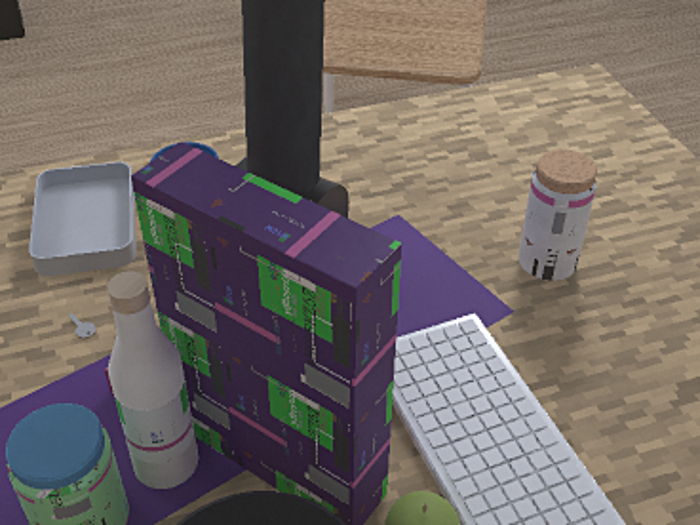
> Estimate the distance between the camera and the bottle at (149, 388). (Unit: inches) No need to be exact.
I'd say 29 in.
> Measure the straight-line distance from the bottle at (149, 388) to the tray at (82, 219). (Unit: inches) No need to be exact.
Best guess: 17 in.
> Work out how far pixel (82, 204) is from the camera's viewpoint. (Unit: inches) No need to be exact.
The camera is 44 in from pixel (82, 204).
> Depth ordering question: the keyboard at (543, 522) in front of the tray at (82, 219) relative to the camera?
yes
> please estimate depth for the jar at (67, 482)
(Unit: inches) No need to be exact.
The camera is 27 in from the jar at (67, 482).
